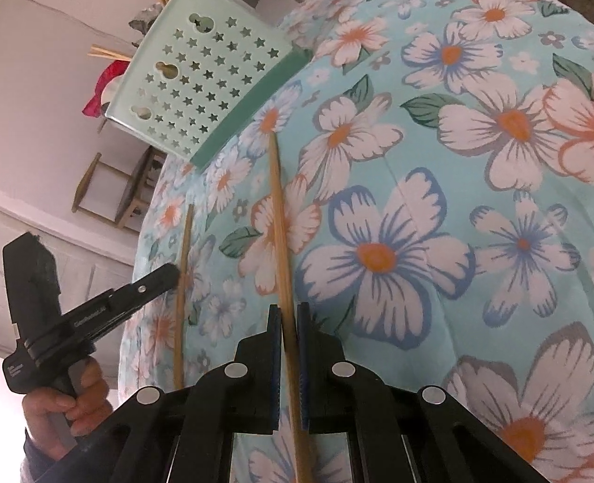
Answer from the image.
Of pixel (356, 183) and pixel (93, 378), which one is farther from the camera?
Pixel (93, 378)
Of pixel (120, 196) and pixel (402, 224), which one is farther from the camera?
Pixel (120, 196)
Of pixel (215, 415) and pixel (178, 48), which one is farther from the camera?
Pixel (178, 48)
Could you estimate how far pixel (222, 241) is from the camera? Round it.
Approximately 21 cm
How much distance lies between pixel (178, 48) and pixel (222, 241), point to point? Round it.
Approximately 18 cm
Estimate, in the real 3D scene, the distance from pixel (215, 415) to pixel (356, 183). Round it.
Approximately 11 cm
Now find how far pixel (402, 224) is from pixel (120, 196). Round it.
Approximately 184 cm
